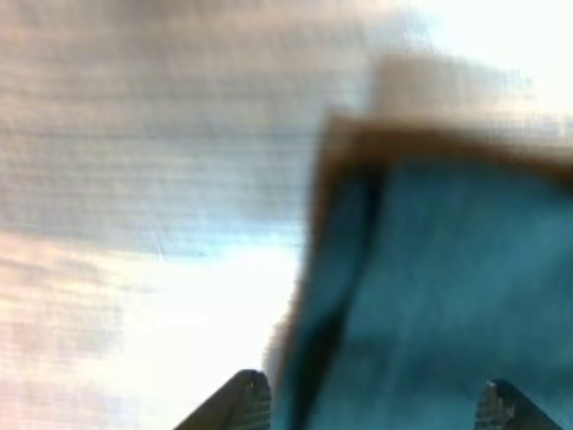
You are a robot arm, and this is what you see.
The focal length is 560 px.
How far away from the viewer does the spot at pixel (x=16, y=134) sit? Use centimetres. about 16.1 cm
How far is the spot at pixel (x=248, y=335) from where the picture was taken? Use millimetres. about 200 mm
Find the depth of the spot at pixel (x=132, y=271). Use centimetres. about 18.7 cm
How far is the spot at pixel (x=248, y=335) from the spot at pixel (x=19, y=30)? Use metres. about 0.114 m
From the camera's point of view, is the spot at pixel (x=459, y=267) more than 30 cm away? nope
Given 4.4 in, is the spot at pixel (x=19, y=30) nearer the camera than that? nope
